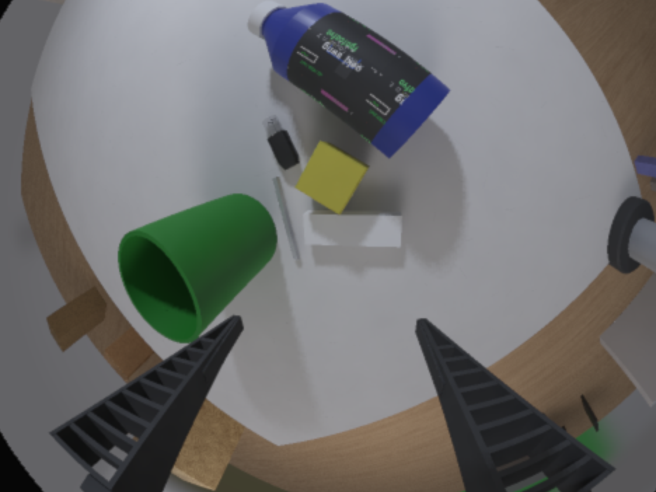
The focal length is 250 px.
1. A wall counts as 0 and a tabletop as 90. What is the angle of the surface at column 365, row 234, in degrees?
90°
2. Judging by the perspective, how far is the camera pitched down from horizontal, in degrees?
66°
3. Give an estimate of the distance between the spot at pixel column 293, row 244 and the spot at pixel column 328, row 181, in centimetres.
7.4 cm
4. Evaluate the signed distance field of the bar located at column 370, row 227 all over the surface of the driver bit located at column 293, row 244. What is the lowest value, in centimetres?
1.2 cm
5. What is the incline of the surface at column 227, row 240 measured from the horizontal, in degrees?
90°
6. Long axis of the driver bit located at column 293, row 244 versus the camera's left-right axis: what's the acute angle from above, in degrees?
77°
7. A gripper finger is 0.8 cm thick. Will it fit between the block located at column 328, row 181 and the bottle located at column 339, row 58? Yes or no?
yes
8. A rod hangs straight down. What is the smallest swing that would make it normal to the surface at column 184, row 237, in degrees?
90°
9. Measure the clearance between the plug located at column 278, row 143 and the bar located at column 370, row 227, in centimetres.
3.7 cm
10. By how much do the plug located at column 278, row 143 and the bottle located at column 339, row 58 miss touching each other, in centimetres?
3.2 cm
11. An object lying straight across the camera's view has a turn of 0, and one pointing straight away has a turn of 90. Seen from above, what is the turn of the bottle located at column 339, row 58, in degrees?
38°
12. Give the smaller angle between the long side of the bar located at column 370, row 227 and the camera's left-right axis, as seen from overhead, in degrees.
2°
